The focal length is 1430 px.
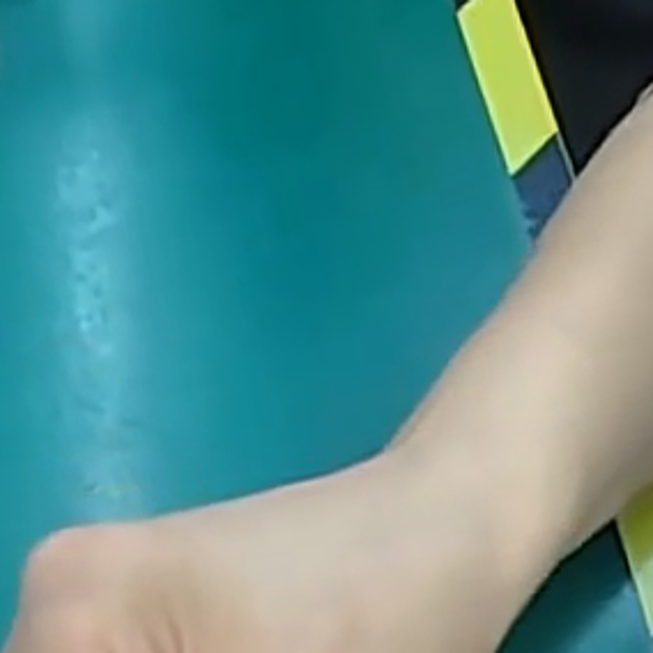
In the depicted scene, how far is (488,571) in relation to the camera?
23.4 centimetres

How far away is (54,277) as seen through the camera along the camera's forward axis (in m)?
0.385

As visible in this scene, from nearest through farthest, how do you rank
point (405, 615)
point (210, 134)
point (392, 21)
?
point (405, 615)
point (210, 134)
point (392, 21)

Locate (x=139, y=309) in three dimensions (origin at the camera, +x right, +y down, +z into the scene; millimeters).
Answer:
(-49, -5, 375)

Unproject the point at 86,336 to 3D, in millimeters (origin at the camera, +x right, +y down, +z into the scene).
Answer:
(-63, 3, 369)

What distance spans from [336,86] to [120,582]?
0.879ft

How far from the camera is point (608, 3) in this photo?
27.69 inches

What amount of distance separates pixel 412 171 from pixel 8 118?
0.393 ft

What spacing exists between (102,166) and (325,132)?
70 millimetres

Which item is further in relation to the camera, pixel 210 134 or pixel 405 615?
pixel 210 134

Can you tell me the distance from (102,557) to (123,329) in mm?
160

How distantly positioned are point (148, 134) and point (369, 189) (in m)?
0.066

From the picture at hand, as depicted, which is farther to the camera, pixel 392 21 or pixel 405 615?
pixel 392 21

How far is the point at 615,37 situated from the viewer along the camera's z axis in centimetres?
72.0

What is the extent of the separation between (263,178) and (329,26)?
0.075m

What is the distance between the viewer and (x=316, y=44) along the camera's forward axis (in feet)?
1.516

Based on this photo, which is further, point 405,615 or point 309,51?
point 309,51

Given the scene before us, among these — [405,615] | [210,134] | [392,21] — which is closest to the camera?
[405,615]

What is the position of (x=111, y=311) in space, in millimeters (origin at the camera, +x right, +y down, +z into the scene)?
(-56, -4, 373)

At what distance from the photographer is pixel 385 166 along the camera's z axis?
431 mm

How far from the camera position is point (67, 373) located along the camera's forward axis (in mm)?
364

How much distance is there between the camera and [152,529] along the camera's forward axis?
22.3cm

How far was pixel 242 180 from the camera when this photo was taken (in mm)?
419
